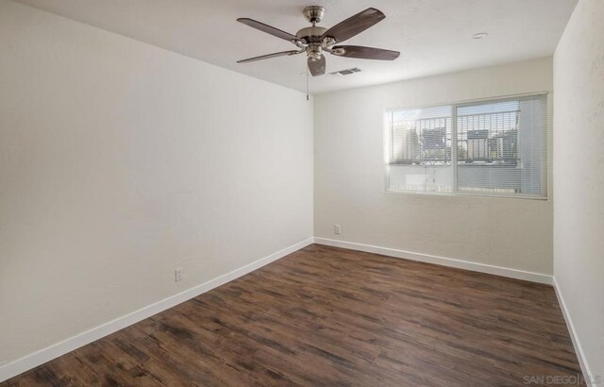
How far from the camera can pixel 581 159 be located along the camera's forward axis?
2049mm

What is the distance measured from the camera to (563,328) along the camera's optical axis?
249 cm

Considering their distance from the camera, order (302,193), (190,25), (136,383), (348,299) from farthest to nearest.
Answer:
1. (302,193)
2. (348,299)
3. (190,25)
4. (136,383)

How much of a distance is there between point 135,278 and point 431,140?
12.5ft

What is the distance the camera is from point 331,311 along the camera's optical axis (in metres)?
2.89

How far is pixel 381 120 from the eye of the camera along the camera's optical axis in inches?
176

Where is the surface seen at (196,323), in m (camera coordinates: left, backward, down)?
(0.92, -2.70, 1.13)

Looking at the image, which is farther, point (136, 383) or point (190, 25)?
point (190, 25)

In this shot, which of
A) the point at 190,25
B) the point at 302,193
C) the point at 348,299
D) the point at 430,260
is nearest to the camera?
the point at 190,25

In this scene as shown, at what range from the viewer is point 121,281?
263 cm

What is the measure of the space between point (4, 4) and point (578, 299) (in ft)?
14.1

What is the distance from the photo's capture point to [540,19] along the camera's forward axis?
7.81ft

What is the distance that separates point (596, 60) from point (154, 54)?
127 inches

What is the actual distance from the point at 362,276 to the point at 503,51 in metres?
2.82

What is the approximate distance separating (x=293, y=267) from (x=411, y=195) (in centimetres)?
190

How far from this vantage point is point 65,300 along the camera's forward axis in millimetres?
2295

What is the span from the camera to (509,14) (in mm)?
2297

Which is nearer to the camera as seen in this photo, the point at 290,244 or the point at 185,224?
the point at 185,224

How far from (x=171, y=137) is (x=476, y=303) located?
336 cm

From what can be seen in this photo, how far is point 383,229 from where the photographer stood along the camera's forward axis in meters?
4.54

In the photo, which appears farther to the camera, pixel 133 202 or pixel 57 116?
pixel 133 202

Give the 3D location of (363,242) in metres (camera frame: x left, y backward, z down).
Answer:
(-0.95, -4.74, 0.75)

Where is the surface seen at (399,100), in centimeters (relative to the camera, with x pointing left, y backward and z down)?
(-135, -428, -129)
